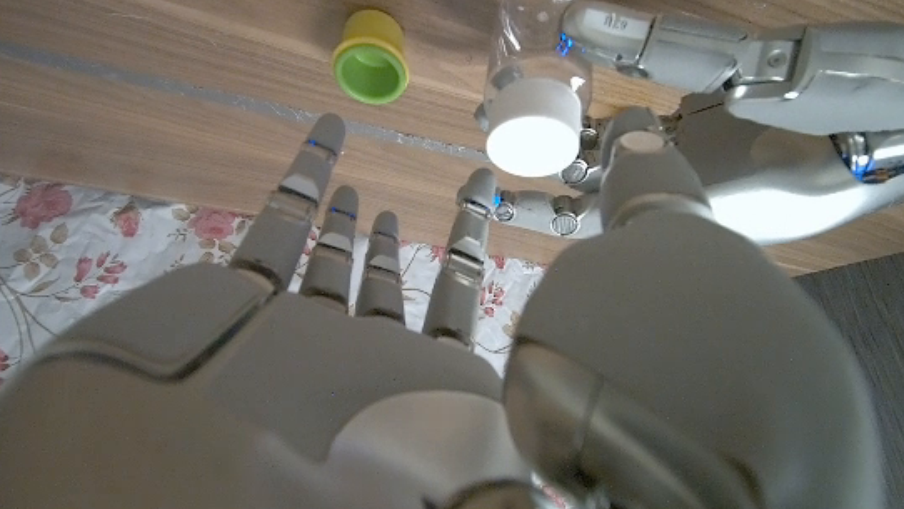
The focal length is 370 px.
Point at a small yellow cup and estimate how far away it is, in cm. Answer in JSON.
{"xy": [369, 54], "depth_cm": 25.5}
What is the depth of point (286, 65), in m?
0.302
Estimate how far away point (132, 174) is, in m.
0.466
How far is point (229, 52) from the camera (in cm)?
29.3
